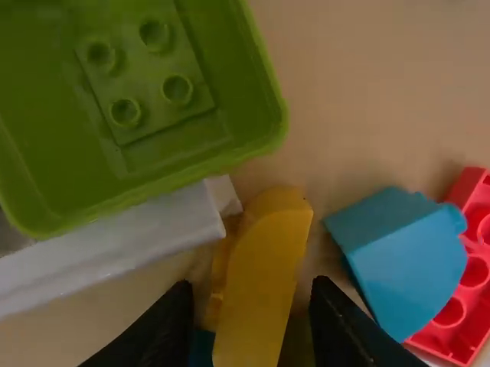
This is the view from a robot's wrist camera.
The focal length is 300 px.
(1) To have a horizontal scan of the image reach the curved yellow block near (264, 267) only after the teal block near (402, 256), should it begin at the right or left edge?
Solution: right
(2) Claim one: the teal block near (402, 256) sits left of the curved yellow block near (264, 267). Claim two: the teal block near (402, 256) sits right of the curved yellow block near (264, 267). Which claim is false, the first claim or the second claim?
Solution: the first claim
